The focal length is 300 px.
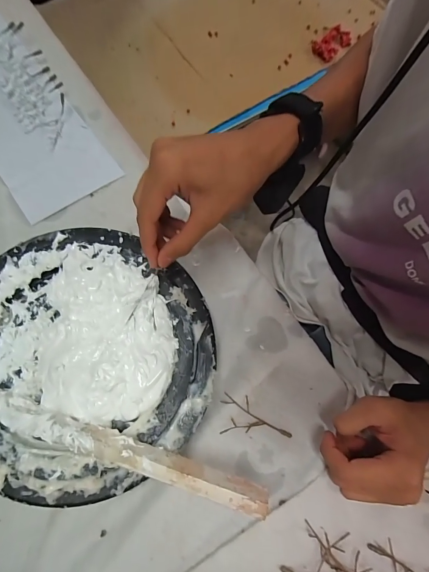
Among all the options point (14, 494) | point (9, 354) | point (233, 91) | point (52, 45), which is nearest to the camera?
point (14, 494)

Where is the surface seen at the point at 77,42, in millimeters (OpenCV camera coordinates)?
(-343, -586, 791)

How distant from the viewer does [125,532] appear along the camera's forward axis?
25.5cm

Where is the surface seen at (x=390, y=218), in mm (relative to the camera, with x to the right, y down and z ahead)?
(159, -58, 302)

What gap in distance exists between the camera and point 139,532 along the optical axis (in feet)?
0.84

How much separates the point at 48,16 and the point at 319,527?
1.19 metres

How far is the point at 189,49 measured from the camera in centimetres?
86.9

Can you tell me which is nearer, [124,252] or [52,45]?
[124,252]

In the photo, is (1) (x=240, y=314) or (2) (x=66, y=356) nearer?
(2) (x=66, y=356)

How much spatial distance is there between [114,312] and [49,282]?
0.09m

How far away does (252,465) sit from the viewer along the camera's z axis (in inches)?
11.56

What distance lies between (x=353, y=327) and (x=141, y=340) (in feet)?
0.94

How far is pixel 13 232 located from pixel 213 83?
667 millimetres

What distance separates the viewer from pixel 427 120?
24.8 centimetres

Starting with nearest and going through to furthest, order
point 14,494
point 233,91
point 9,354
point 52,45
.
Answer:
point 14,494
point 9,354
point 52,45
point 233,91

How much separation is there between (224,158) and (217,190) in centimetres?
2.3

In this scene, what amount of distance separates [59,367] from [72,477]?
0.10m

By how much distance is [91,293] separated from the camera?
0.31m

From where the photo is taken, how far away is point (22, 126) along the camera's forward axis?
0.46 m

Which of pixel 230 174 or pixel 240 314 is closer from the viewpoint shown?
pixel 230 174

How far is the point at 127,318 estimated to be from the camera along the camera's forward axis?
0.30 m

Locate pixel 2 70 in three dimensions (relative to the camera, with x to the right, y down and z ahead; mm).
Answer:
(-334, -330, 488)

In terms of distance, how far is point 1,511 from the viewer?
0.25 m
